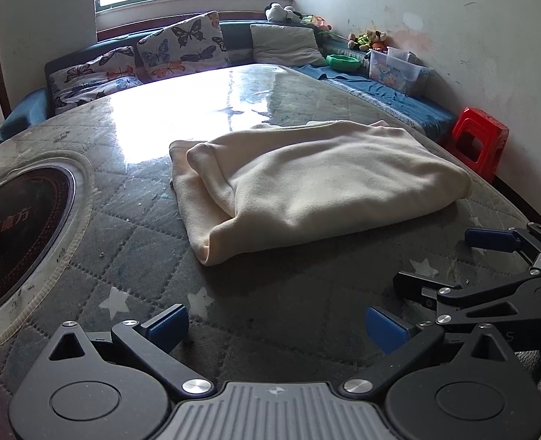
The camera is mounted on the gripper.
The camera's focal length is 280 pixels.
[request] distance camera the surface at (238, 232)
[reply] Approximately 0.17 metres.
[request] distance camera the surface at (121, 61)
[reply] Approximately 1.31 metres.
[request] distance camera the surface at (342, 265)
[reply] Approximately 0.20 metres.
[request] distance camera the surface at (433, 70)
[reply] Approximately 1.46 metres.
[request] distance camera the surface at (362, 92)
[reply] Approximately 1.47 metres.
